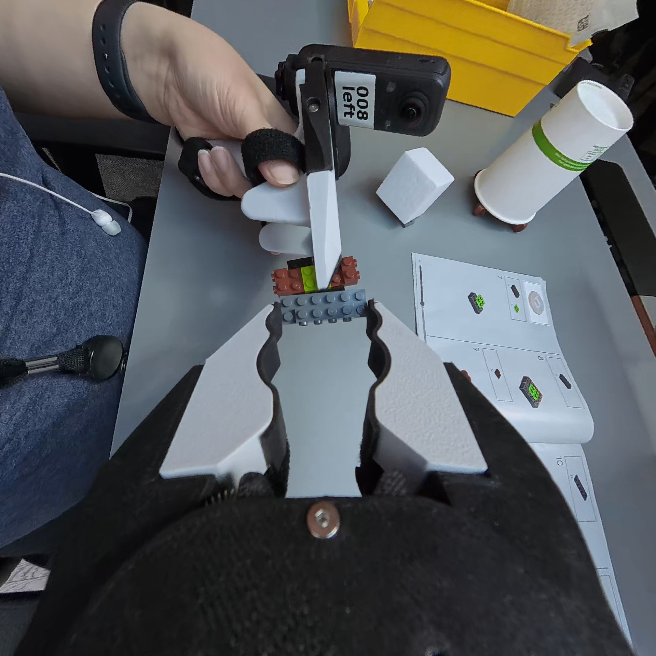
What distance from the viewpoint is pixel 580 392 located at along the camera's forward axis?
0.985 ft

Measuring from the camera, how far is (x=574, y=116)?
0.248 meters

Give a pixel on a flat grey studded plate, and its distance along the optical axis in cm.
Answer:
(323, 307), 15.3 cm

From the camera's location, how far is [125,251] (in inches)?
9.07

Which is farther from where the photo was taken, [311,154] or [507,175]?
[507,175]

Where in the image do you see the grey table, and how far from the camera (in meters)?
(213,248), 0.252 meters

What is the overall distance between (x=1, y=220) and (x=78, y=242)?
39 mm

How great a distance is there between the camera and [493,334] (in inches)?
11.66

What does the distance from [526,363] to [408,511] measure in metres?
0.306

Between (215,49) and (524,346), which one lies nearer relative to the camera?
(215,49)

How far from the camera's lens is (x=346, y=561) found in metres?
0.045

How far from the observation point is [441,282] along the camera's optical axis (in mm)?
303

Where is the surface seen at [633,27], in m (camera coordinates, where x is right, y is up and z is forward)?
(1.693, 1.661, 1.523)

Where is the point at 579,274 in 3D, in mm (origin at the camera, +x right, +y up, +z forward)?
(330, 70, 362)

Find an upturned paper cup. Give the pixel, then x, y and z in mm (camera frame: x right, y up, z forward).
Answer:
(554, 152), at (221, 171, 269)

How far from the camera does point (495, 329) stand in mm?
299

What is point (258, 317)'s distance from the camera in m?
0.118

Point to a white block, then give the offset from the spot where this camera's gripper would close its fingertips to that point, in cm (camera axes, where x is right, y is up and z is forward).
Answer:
(415, 184), offset (8.9, 12.9, 12.0)

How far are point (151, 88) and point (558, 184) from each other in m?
0.378

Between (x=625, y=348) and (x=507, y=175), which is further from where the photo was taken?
(x=625, y=348)

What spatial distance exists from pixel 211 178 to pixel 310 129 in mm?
85

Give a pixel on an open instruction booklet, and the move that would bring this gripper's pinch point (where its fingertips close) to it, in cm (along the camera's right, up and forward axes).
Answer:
(497, 355), offset (17.7, -4.1, 13.2)
